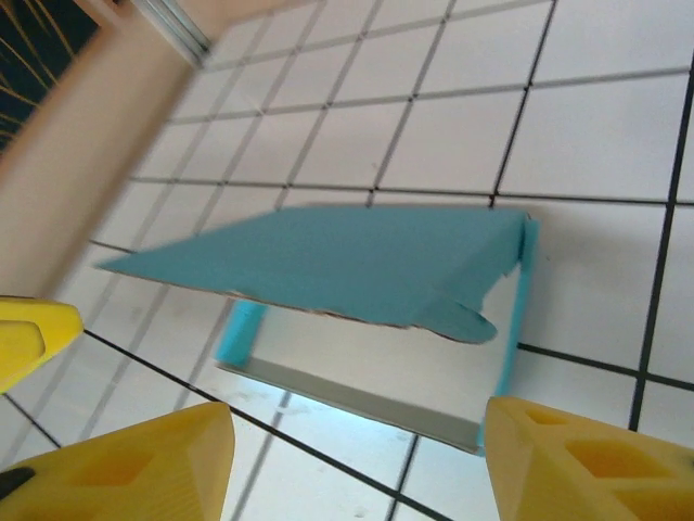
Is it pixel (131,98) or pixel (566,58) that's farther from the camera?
pixel (131,98)

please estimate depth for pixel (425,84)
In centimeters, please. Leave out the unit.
38.4

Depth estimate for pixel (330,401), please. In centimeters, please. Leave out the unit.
28.4

